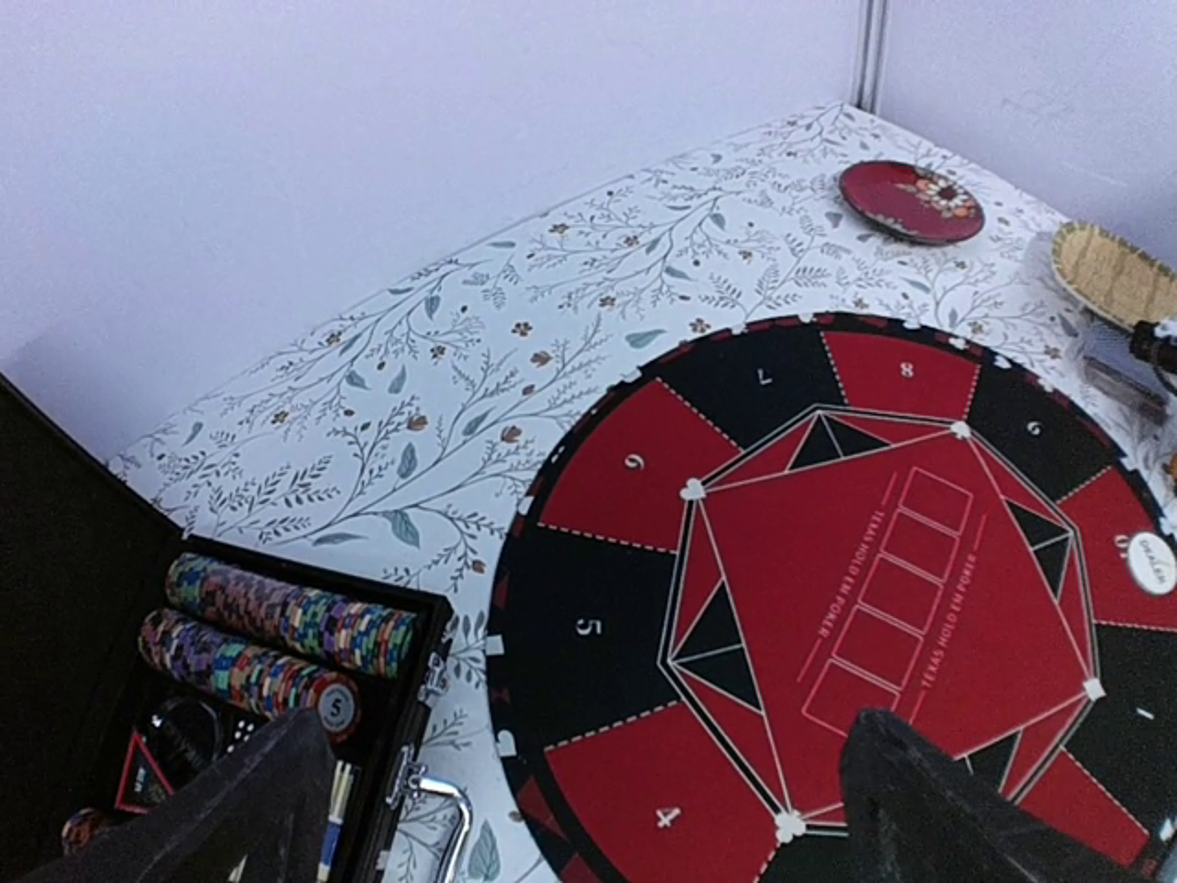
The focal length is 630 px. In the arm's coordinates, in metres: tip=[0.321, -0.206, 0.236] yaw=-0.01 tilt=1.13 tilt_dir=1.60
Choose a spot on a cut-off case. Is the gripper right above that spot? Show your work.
Cut-off case: pixel (56, 573)
Where the gripper would land: (627, 824)
Gap right in the image: about -0.340 m
Gap up in the image: about 0.094 m
Image right, in the arm's axes = (cos(yaw), sin(yaw)) = (cos(-0.01), sin(-0.01)) = (1.000, -0.010)
Image up, in the arm's axes = (-sin(yaw), cos(yaw)) = (0.010, 1.000)
Move = gap right * image right + gap up * image up = -0.340 * (1.000, -0.010) + 0.094 * (0.010, 1.000) = (-0.339, 0.097) m
Goal = tip + move = (0.321, -0.206) + (-0.339, 0.097) = (-0.018, -0.109) m
Distance to move = sqrt((-0.339)^2 + 0.097^2) = 0.353 m
Lined up (within 0.02 m)? 0.353 >= 0.02, so no
